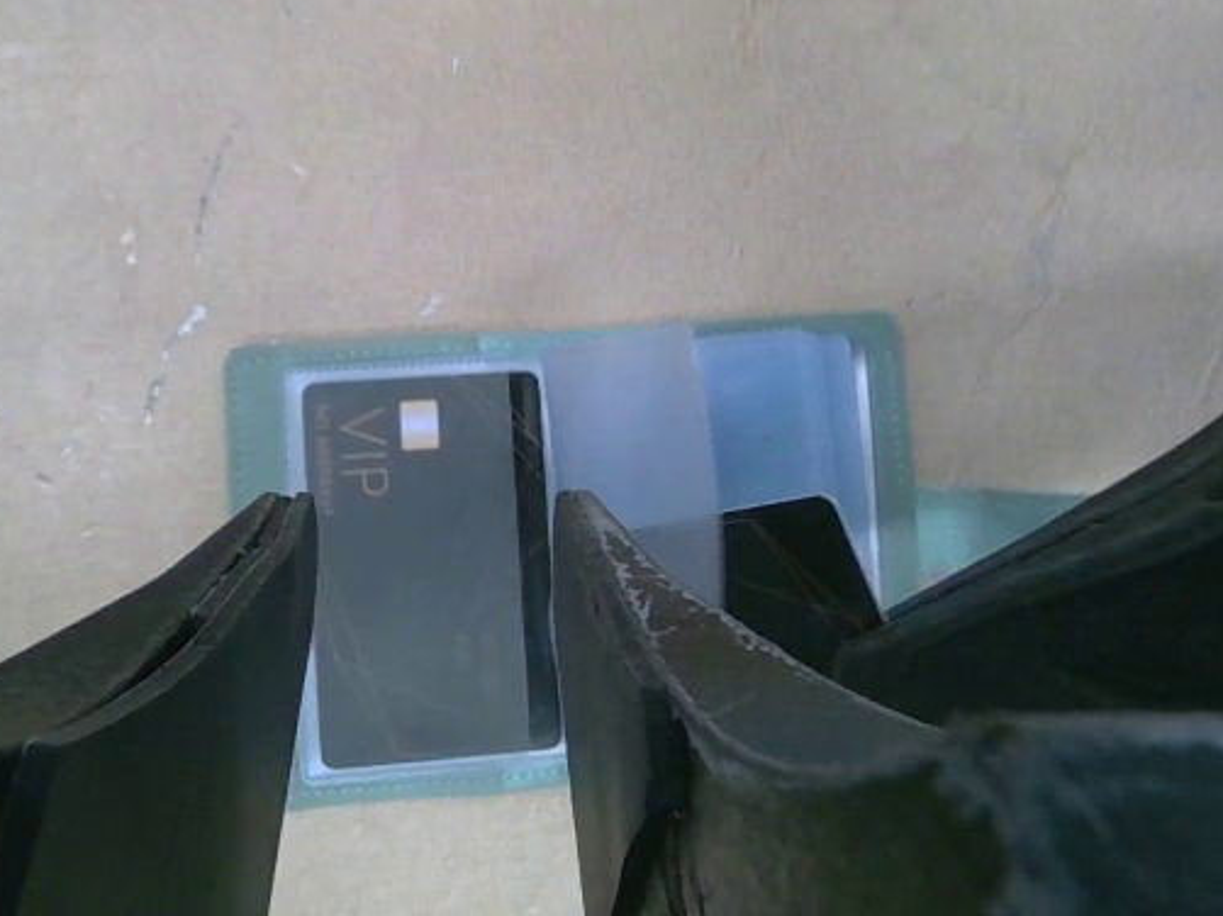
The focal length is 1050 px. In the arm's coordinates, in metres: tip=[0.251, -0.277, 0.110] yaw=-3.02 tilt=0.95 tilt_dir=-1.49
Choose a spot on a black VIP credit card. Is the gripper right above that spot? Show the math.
Black VIP credit card: pixel (425, 563)
Where the gripper would land: (427, 497)
Error right in the image ~ 0.000 m
Error up in the image ~ -0.015 m
Image right, in the arm's axes = (cos(yaw), sin(yaw)) = (cos(-3.02), sin(-3.02)) = (-0.993, -0.121)
Image up, in the arm's axes = (-sin(yaw), cos(yaw)) = (0.121, -0.993)
Move = error right * image right + error up * image up = 0.000 * (-0.993, -0.121) + (-0.015) * (0.121, -0.993) = (-0.002, 0.015) m
Target = tip + move = (0.251, -0.277) + (-0.002, 0.015) = (0.249, -0.262) m
Distance to move = sqrt((-0.002)**2 + 0.015**2) = 0.015 m
Lined up (within 0.02 m)? 0.015 < 0.02, so yes
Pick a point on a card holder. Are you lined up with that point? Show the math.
Card holder: pixel (261, 386)
Where the gripper would land: (427, 497)
Error right in the image ~ -0.038 m
Error up in the image ~ 0.026 m
Image right, in the arm's axes = (cos(yaw), sin(yaw)) = (cos(-3.02), sin(-3.02)) = (-0.993, -0.121)
Image up, in the arm's axes = (-sin(yaw), cos(yaw)) = (0.121, -0.993)
Move = error right * image right + error up * image up = -0.038 * (-0.993, -0.121) + 0.026 * (0.121, -0.993) = (0.041, -0.021) m
Target = tip + move = (0.251, -0.277) + (0.041, -0.021) = (0.292, -0.298) m
Distance to move = sqrt(0.041**2 + (-0.021)**2) = 0.046 m
Lined up (within 0.02 m)? 0.046 >= 0.02, so no
